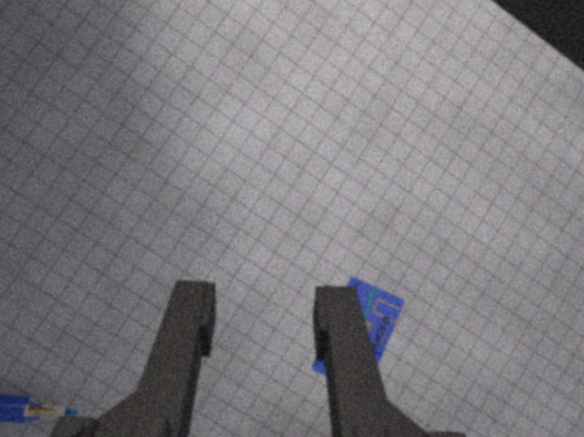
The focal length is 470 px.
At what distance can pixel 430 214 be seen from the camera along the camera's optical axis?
1.388ft

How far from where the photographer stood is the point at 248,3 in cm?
38.5

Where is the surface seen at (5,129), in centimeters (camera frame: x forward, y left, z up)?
(34.9, 22.4, 6.9)

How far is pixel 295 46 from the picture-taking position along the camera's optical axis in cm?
39.4

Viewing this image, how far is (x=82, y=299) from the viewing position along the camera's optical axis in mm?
365

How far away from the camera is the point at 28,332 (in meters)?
0.358

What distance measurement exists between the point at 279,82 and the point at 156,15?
11.5 centimetres

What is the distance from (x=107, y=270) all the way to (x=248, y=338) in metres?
0.128

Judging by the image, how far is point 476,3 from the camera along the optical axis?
42.7cm

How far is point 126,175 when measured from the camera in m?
0.369

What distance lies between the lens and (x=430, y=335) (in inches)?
16.78

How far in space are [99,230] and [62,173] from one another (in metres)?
0.054

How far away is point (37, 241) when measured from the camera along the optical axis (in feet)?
1.170

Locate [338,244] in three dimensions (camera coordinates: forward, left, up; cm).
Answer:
(40.7, -3.9, -2.2)

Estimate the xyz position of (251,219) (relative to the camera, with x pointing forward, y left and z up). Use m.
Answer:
(0.391, 0.034, -0.001)

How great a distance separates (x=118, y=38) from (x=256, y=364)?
0.952ft
